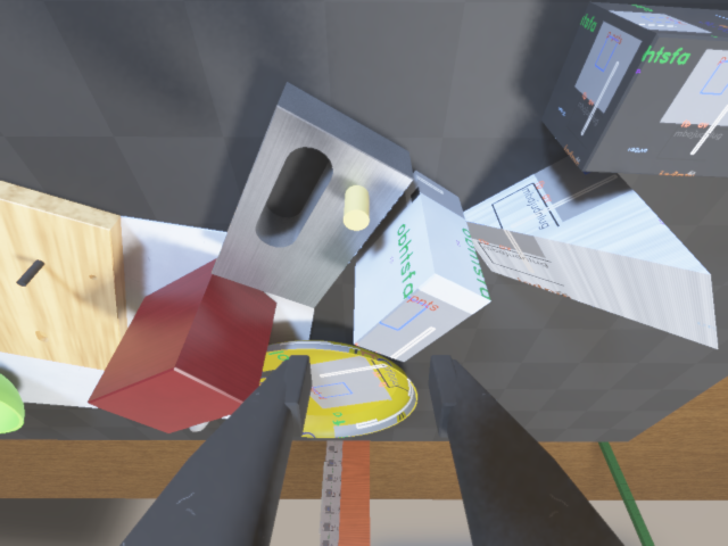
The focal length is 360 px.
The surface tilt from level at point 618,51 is 90°.
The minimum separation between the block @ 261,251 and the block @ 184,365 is 11mm.
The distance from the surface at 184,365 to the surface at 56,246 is 114mm.
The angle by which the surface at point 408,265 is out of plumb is 0°.
